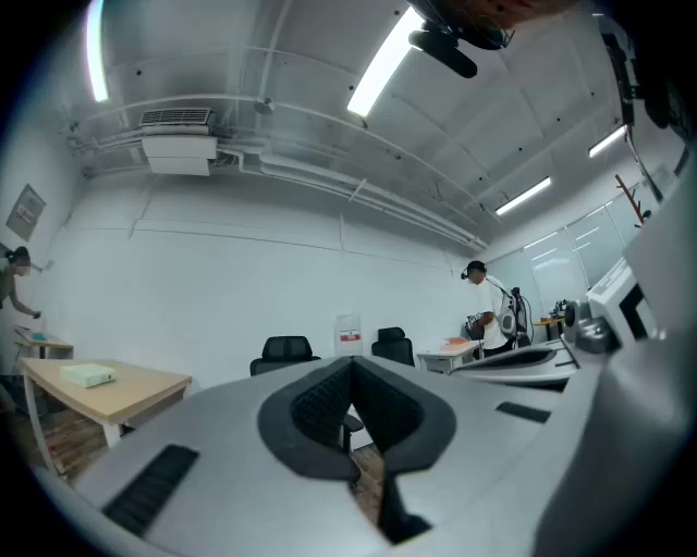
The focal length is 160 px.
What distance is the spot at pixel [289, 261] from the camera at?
168 centimetres

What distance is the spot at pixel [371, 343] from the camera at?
179 centimetres

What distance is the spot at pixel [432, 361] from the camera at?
183 centimetres

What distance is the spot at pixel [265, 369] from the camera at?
96 centimetres

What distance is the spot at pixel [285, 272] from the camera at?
163 centimetres

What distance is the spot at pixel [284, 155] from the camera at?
189 centimetres

